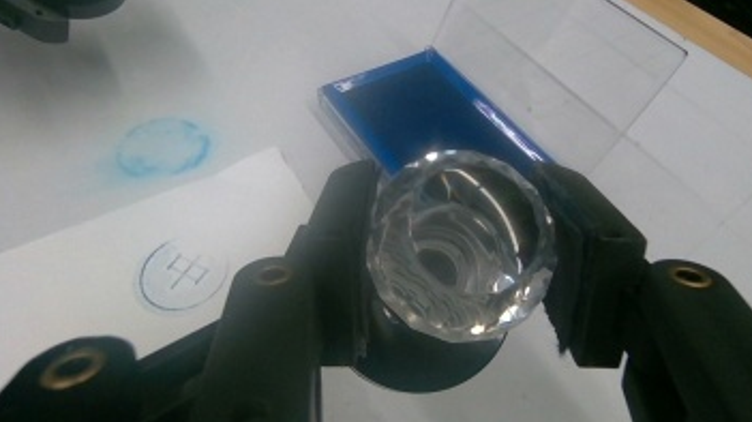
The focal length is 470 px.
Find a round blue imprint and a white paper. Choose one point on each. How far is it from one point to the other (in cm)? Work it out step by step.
Round blue imprint: pixel (163, 148), depth ≈ 26.1 cm
White paper: pixel (123, 277), depth ≈ 21.3 cm
Gap across the image ≈ 6.3 cm
Depth gap = 26.1 - 21.3 = 4.8 cm
Distance = sqrt(gap across the image^2 + depth gap^2) = sqrt(6.3^2 + 4.8^2) = 7.9 cm
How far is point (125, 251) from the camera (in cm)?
22.1
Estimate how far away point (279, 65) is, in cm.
31.5
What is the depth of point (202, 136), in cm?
27.0
